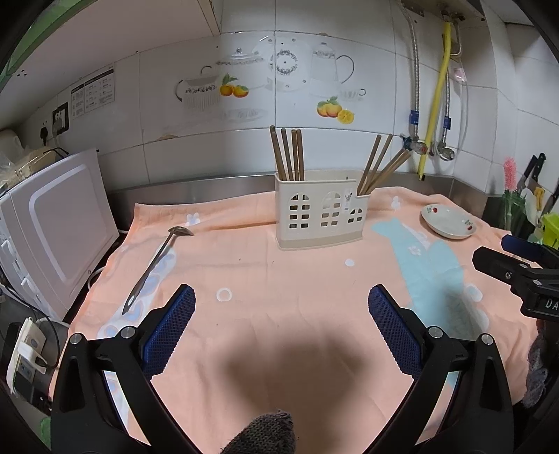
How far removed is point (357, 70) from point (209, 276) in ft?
1.864

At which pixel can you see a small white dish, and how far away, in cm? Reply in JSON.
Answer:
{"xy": [449, 221], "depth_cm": 50.0}

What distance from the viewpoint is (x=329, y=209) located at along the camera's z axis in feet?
1.306

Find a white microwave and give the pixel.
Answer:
[52, 231]

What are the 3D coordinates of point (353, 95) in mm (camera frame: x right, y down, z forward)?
(178, -323, 441)

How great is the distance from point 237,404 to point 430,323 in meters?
0.292

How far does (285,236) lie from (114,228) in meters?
0.426

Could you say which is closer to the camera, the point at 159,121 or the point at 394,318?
the point at 394,318

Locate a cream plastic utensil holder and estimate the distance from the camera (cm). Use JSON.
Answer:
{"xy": [321, 213], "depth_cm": 39.9}

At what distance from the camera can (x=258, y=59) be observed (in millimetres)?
373

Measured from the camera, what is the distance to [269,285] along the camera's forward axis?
34.1cm

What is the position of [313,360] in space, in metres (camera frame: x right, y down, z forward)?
(0.039, 0.164, 0.224)

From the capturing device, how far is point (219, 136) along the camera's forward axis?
0.451 m

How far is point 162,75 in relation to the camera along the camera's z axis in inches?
13.69

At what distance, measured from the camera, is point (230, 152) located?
47.4 cm

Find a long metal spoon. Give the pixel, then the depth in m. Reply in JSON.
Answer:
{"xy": [155, 260], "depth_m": 0.361}

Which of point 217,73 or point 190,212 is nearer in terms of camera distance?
point 217,73

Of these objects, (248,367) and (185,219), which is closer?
(248,367)

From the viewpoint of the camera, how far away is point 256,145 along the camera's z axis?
18.76 inches

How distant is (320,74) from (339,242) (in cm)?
39.4

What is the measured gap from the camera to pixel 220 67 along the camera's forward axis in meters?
0.369
